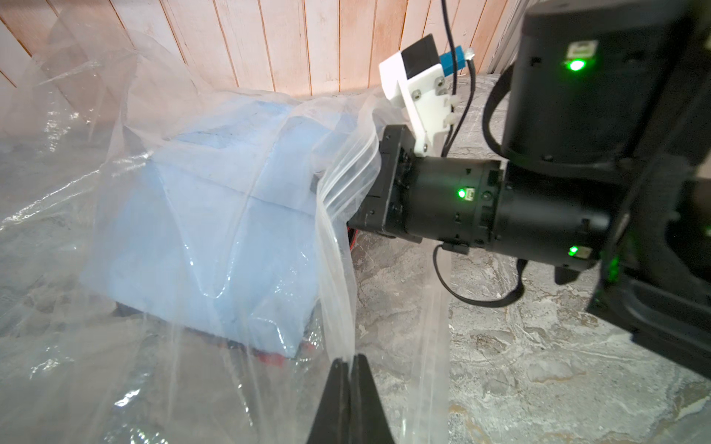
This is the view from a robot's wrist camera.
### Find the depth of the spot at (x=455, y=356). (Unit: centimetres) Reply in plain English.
Maybe 26.8 centimetres.

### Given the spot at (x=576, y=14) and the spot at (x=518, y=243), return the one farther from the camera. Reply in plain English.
I'd go with the spot at (x=518, y=243).

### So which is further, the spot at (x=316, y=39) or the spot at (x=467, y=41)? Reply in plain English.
The farther one is the spot at (x=467, y=41).

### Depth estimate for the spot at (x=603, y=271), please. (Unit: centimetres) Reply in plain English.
About 11.2 centimetres from the camera.

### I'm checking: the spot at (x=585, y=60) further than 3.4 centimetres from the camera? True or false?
True

